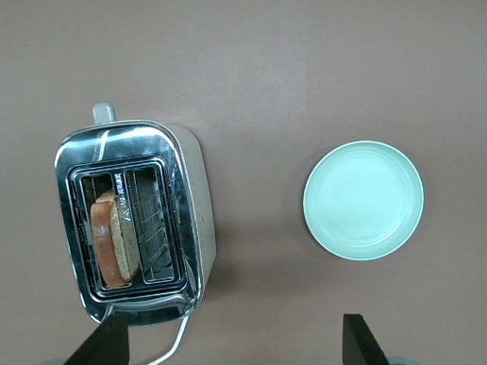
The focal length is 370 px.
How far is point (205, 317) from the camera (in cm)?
63.5
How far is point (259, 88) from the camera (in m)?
0.590
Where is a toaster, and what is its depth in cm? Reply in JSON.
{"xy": [191, 190], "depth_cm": 43.6}
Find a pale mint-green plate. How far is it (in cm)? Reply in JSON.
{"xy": [361, 200], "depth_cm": 61.0}
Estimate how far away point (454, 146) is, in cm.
60.8
